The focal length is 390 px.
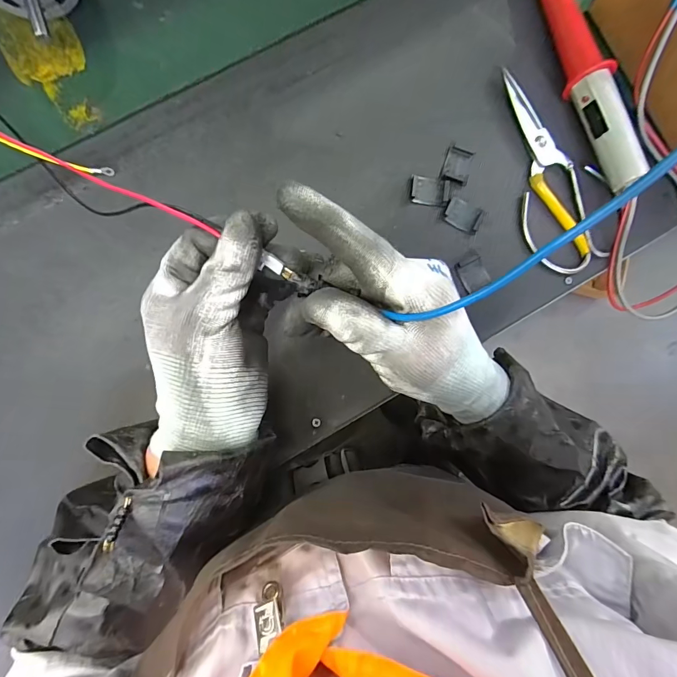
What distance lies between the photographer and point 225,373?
20.9cm

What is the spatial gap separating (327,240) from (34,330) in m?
0.30

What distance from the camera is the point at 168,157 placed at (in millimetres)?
360

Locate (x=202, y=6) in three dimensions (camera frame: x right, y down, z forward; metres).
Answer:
(-0.130, -0.316, 0.372)

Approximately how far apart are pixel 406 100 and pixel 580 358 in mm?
1168

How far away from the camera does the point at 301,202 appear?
0.18 meters

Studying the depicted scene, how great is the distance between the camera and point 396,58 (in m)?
0.37

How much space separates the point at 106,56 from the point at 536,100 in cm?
41.1

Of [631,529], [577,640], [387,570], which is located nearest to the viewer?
[577,640]

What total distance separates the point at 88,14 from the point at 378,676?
55.3 centimetres

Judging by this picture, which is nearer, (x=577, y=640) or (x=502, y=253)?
(x=577, y=640)

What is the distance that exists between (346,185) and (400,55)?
0.438 ft

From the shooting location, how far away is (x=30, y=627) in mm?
231

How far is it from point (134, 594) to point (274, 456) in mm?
142

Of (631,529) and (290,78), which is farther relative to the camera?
(290,78)

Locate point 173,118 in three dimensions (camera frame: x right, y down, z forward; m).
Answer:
(-0.153, -0.205, 0.364)

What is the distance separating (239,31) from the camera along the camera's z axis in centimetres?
36.8

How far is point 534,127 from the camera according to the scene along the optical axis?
37.3cm

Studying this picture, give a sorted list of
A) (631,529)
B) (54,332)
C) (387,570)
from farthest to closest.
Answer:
(54,332) > (631,529) > (387,570)

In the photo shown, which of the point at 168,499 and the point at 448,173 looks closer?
the point at 168,499

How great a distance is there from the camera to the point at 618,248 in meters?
0.37

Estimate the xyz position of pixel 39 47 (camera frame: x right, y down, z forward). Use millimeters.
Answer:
(-276, -268, 361)

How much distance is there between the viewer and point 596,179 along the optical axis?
0.38 metres
